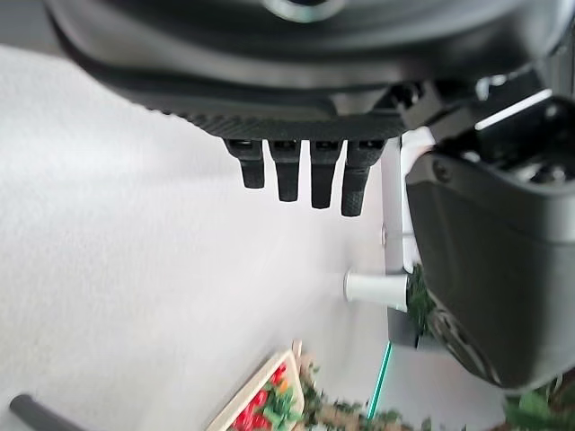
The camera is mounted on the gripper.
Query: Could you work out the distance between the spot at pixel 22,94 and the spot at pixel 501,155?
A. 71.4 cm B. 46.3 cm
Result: A.
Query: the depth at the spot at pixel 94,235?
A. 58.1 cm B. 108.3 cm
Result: A.
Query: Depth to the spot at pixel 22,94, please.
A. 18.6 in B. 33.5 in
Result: A.
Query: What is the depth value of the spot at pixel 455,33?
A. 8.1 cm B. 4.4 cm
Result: B.
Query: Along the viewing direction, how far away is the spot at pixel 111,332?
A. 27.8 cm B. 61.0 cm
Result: B.
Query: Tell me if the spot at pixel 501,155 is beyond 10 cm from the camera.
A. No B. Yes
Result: A.
